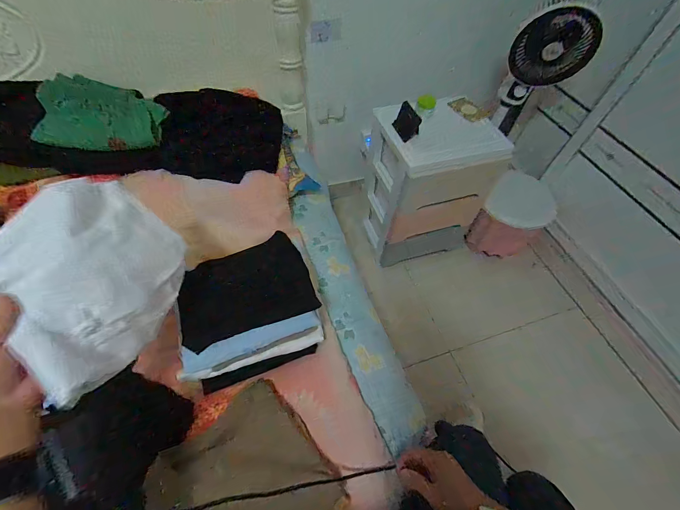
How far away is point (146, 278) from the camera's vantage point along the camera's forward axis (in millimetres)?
435

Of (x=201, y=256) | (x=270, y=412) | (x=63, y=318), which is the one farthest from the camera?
(x=201, y=256)

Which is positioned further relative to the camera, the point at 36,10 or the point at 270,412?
the point at 36,10

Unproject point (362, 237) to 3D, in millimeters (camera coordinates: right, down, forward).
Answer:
(94, -72, 1344)

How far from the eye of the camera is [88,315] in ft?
1.197

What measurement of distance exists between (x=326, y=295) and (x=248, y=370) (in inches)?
8.97

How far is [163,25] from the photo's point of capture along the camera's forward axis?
0.841 metres

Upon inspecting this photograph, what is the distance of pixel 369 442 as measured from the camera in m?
0.534

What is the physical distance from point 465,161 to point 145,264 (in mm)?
1040

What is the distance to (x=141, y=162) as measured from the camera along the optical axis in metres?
0.756

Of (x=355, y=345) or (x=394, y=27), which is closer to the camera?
(x=355, y=345)

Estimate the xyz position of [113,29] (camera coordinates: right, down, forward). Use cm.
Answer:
(-57.3, -56.8, 80.6)

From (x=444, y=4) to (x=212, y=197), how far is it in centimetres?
103.1

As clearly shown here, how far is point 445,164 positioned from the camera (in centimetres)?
116.2

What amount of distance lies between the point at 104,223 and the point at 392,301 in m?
1.097

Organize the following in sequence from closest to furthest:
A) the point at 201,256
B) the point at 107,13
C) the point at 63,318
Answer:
the point at 63,318
the point at 201,256
the point at 107,13

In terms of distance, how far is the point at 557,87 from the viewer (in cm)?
119.8

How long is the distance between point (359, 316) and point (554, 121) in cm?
114.3

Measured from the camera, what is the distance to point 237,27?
0.885 m

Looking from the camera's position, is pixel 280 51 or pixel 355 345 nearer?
pixel 355 345

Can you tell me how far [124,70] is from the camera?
851mm

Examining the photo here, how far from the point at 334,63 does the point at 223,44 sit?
0.377 meters

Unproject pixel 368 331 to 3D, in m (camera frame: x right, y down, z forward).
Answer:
(0.062, 0.164, 0.682)
